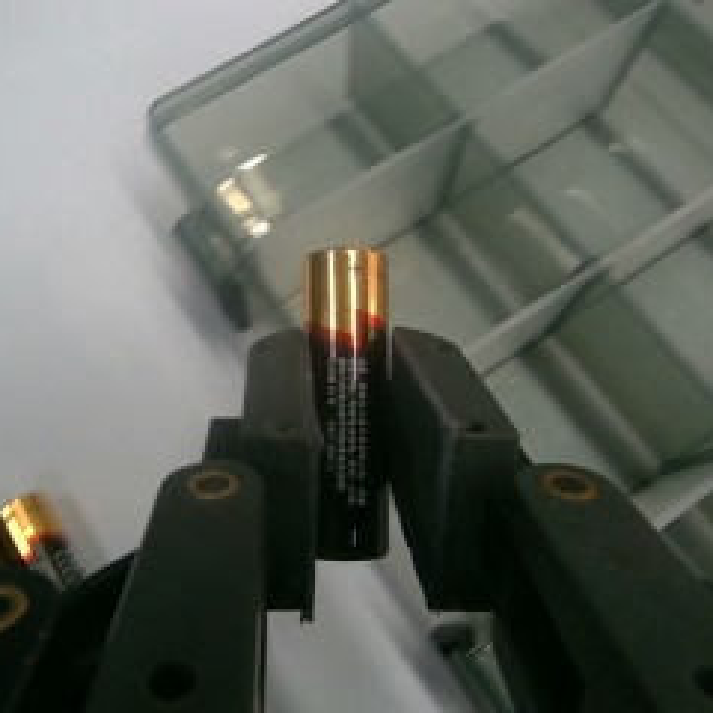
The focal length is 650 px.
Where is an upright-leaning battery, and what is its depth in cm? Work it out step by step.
Location: (346, 271)
Endpoints: (346, 248), (346, 560)
Apparent size = 560 - 248 = 312 px
Real size ≈ 4.4 cm
Distance = focal length × real size / apparent size = 650 × 4.4 / 312 = 9.2 cm
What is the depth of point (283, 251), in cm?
15.8
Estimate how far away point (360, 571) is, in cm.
16.7
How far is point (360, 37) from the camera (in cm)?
17.5
